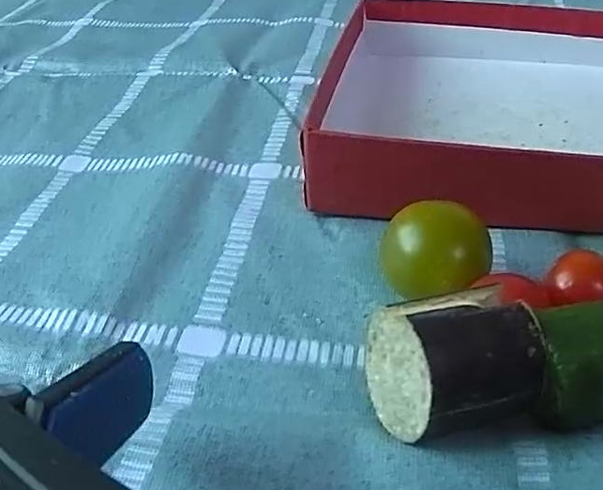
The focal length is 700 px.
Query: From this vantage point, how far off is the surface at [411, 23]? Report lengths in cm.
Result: About 39.2 centimetres.
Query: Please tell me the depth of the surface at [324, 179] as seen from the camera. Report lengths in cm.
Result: It's roughly 25.4 centimetres from the lens.
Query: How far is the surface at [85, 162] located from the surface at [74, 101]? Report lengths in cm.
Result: Close to 7.4 centimetres.
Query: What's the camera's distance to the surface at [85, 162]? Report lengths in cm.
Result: Around 30.3 centimetres.
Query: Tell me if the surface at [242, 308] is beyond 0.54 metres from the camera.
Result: no
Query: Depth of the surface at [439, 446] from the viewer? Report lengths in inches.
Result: It's 6.4 inches away.
